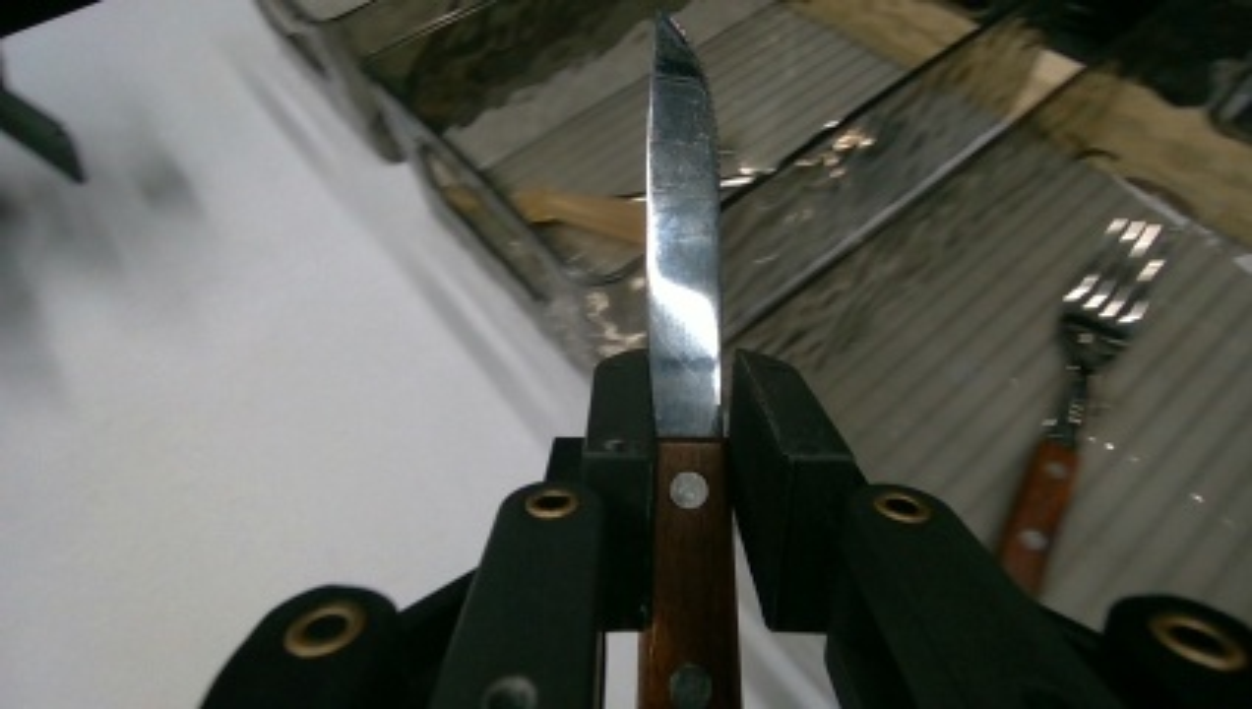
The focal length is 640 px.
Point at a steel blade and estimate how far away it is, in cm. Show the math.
Position in the image: (683, 264)
Edges: (648, 225), (716, 225)
Span in pixels = 716 − 648 = 68 px
Actual span ≈ 1.1 cm
Distance from the camera = focal length × actual span ÷ span in pixels = 640 × 1.1 ÷ 68 = 10.4 cm
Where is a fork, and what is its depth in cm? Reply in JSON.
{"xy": [1105, 299], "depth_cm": 25.1}
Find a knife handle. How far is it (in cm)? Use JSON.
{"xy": [689, 642], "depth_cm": 7.5}
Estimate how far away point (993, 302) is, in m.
0.255
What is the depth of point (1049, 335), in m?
0.245
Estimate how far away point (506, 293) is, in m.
0.277
